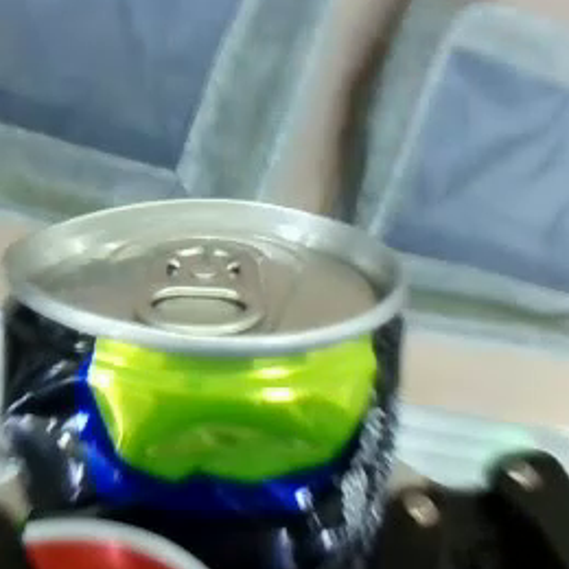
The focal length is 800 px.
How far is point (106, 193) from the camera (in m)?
0.536
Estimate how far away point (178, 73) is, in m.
0.520
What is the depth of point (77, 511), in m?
0.108
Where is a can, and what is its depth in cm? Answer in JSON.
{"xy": [237, 554], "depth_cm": 10.4}
